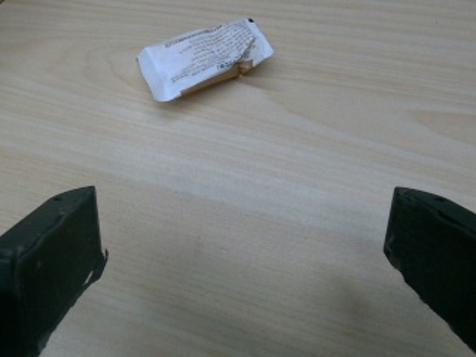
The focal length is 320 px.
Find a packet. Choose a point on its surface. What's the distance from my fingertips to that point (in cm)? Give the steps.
Where the fingertips would meet: pixel (239, 197), depth ~ 11.2 cm
Packet: pixel (210, 55), depth ~ 16.0 cm
Forward = object depth - fingertip depth = 16.0 - 11.2 = 4.8 cm
Right of the fingertips ~ -1.0 cm
Down from the fingertips ~ -6.7 cm
Distance = sqrt(forward**2 + right**2 + down**2) = sqrt(4.8**2 + (-1.0)**2 + (-6.7)**2) = 8.3 cm
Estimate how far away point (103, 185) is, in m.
0.140
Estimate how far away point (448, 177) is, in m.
0.130
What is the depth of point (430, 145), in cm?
13.7
